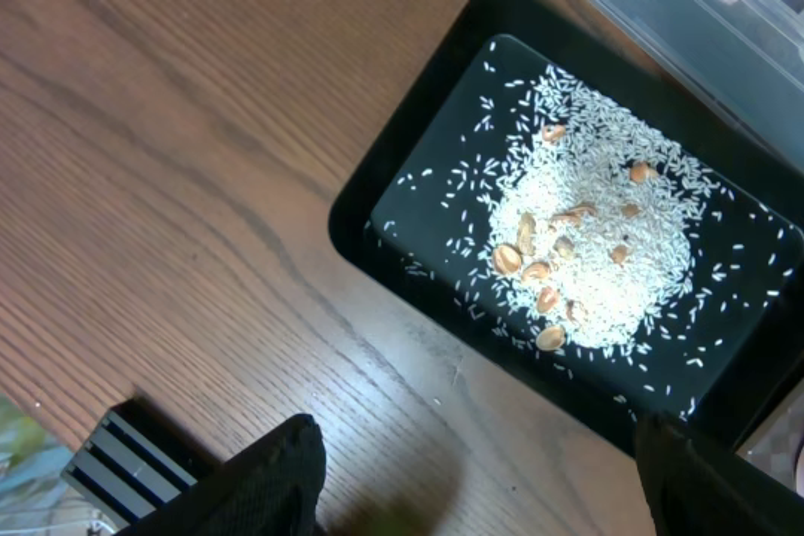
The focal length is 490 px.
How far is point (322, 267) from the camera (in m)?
0.327
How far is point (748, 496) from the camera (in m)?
0.060
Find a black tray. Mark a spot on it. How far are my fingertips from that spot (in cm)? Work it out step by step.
Where the fingertips would meet: pixel (469, 440), depth ≈ 9.5 cm
Black tray: pixel (429, 139), depth ≈ 31.8 cm
Forward = object depth − fingertip depth = 31.8 − 9.5 = 22.3 cm
Right of the fingertips ≈ -2.8 cm
Down from the fingertips ≈ -11.9 cm
Total distance = √(forward² + right² + down²) = √(22.3² + (-2.8)² + (-11.9)²) = 25.4 cm
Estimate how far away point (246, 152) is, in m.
0.328
